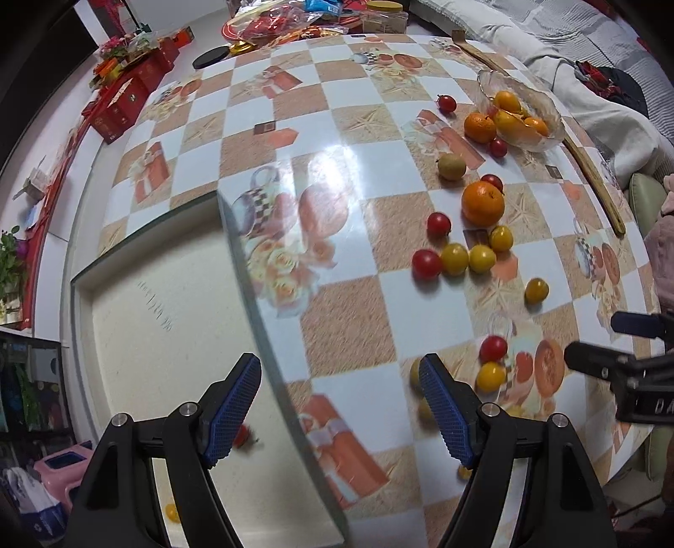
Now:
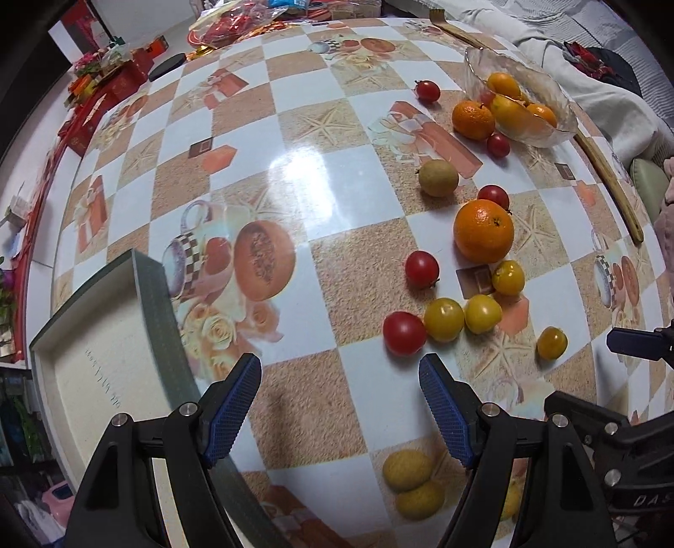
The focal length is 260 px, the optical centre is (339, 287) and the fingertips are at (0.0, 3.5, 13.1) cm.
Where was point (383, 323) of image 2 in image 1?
[412, 258]
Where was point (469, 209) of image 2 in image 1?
[472, 187]
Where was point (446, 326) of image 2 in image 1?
[456, 261]
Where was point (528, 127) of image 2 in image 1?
[522, 135]
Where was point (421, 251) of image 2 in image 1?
[438, 212]
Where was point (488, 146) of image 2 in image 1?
[490, 148]
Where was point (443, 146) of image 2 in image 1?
[456, 146]
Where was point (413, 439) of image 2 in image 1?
[433, 351]
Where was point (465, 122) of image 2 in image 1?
[473, 129]
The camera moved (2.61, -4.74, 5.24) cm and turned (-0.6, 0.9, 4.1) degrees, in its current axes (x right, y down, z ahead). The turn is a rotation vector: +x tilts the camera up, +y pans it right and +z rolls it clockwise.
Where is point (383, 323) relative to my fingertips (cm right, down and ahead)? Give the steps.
Match in image 1: (412, 258)
Lens distortion: small
With the camera's turn undone = (412, 258) rotated by (0.6, -0.9, -4.1) degrees = (405, 250)
Disparity in y = 250 - 323 = -73 px
Pixels from centre = 250 - 287 = -37 px
Depth = (focal length * move down - pixels from centre * move ahead) / disparity = (260 * (-4.74) - (-37) * 5.24) / (-73) = (-1232.4 - (-193.88)) / (-73) = -1038.52 / (-73) = 14.2 cm
Right of the camera = (x - centre x) * depth / focal length = (383 - 339) * 14.2 / 260 = 2.4 cm
Down from the camera = (y - centre y) * depth / focal length = (323 - 287) * 14.2 / 260 = 2.0 cm
From the fingertips = (right, down, depth) - fingertips = (2.4, 2.0, 14.2) - (0.0, 3.5, 13.1) = (2.4, -1.5, 1.1) cm
Would the fingertips close on that exact spot? maybe
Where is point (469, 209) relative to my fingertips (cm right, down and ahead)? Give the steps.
Match in image 1: (472, 187)
Lens distortion: too large to triangulate
Depth ≈ 13.0 cm
Right of the camera ≈ 7.3 cm
Down from the camera ≈ -4.5 cm
From the fingertips = (right, down, depth) - fingertips = (7.3, -4.5, 13.0) - (0.0, 3.5, 13.1) = (7.3, -8.0, -0.1) cm
Would the fingertips close on that exact spot? no
